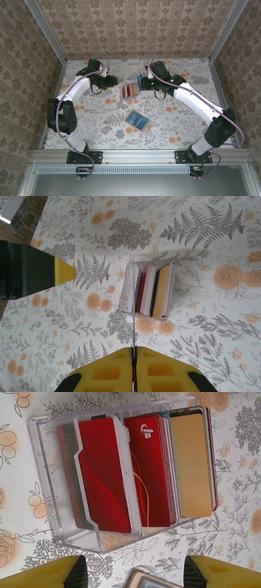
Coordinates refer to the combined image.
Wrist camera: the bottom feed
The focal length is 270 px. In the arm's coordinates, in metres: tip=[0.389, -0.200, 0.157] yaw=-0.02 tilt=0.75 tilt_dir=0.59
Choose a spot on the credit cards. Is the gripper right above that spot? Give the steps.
Credit cards: at (146, 476)
Going straight down, the gripper lands at: (25, 508)
Error right in the image ≈ 0.073 m
Error up in the image ≈ 0.023 m
Image right, in the arm's axes = (cos(yaw), sin(yaw)) = (cos(-0.02), sin(-0.02)) = (1.000, -0.020)
Image up, in the arm's axes = (-sin(yaw), cos(yaw)) = (0.020, 1.000)
Move = error right × image right + error up × image up = 0.073 × (1.000, -0.020) + 0.023 × (0.020, 1.000) = (0.073, 0.022) m
Target = tip + move = (0.389, -0.200) + (0.073, 0.022) = (0.462, -0.178) m
Distance to move = √(0.073² + 0.022²) = 0.076 m
Lined up (within 0.02 m)? 0.076 ≥ 0.02, so no
